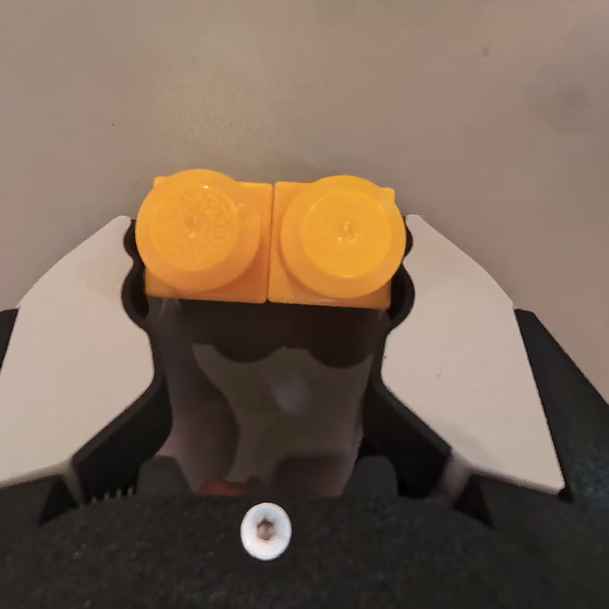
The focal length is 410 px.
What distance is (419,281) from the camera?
9.8cm

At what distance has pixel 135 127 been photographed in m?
0.134

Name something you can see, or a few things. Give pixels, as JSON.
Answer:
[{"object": "orange two-stud block", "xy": [262, 247]}]

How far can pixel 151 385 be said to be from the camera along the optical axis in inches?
2.83

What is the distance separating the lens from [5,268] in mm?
133

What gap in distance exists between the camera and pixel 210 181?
85 mm

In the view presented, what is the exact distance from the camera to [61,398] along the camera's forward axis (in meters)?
0.069

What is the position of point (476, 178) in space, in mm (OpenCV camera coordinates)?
(60, -47, 145)

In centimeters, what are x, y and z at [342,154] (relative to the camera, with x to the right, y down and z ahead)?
(1.3, -5.5, 14.1)

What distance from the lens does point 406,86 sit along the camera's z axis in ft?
0.464

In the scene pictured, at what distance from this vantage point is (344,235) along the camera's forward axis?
85mm
